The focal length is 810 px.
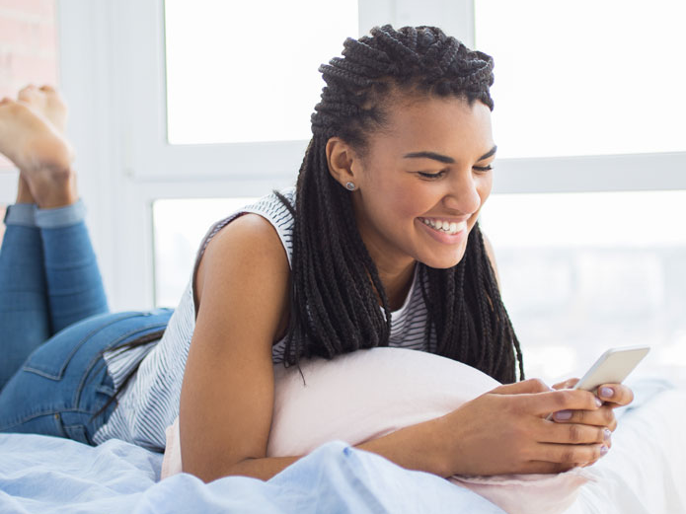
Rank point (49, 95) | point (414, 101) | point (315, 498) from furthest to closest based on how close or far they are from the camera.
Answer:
point (49, 95), point (414, 101), point (315, 498)

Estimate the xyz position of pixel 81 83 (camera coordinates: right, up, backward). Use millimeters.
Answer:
(-781, 518, -2402)

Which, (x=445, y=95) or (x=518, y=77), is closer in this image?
(x=445, y=95)

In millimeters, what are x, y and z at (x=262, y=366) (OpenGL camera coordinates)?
(-105, -142, -1049)

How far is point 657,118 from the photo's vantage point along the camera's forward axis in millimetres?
2029

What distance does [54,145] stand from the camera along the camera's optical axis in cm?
182

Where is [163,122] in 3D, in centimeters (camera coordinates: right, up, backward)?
(-53, 40, -238)

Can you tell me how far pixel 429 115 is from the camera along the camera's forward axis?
110 centimetres

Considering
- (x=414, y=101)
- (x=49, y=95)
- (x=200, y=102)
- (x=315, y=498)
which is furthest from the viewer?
(x=200, y=102)

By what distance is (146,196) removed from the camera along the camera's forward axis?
2389 mm

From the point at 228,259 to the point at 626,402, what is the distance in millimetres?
533

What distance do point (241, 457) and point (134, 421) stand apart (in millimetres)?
420

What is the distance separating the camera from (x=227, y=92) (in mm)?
2359

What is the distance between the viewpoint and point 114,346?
4.97 ft

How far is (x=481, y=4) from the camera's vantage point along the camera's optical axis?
2.11 metres

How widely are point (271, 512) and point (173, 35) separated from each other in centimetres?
191

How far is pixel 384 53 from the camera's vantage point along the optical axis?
1.13m

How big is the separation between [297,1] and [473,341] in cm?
135

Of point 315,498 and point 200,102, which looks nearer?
point 315,498

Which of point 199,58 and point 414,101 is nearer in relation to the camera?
point 414,101

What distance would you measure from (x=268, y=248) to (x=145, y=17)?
1.51 metres

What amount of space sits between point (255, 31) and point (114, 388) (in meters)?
1.26

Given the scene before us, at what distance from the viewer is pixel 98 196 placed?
7.91ft
